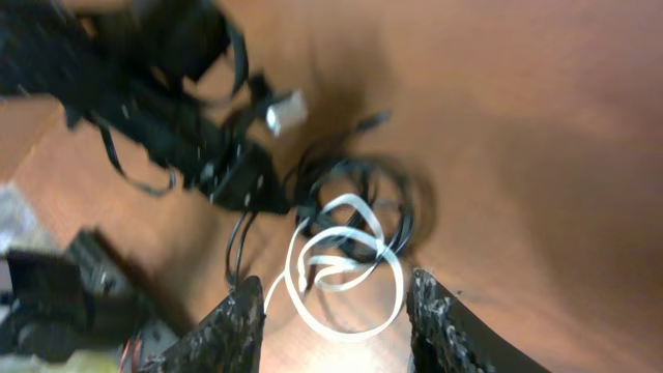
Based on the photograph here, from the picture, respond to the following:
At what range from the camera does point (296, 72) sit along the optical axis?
1.604 feet

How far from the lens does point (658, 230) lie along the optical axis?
0.260 metres

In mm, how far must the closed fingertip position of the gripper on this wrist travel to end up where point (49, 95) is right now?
205

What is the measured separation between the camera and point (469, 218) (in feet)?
1.044

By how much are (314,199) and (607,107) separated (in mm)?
300

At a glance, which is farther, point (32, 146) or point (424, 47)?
point (32, 146)

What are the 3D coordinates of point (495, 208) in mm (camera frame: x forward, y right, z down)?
(312, 156, 22)

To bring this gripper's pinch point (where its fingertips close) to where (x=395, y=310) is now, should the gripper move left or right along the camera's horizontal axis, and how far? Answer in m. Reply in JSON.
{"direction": "right", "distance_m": 0.062}

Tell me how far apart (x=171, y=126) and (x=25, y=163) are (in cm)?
68.8

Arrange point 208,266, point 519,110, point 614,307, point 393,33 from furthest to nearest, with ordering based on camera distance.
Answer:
point 393,33 → point 208,266 → point 519,110 → point 614,307

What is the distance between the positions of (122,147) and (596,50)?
2.240 feet

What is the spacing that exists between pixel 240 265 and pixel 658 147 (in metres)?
0.419

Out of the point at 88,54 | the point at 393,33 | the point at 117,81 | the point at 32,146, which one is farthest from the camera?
the point at 32,146

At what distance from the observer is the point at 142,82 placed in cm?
23.7

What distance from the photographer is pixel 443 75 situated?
390 mm

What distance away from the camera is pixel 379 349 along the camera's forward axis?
11.96 inches

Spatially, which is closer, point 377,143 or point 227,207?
point 227,207

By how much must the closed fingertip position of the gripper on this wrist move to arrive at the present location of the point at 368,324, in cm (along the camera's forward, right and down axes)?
(22.1, 3.8, 9.7)

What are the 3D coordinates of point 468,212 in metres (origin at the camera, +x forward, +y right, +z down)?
(0.320, 0.134, 0.026)

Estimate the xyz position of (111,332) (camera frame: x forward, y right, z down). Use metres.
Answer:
(0.349, -0.228, 0.154)

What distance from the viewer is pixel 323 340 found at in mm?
326

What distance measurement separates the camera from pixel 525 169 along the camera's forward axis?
1.035ft

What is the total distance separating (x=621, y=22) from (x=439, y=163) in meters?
0.227

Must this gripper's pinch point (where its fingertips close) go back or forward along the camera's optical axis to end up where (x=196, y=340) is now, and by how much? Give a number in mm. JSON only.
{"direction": "back", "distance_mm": 20}

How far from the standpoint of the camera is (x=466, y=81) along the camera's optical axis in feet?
1.233

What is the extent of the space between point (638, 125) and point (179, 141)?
0.391m
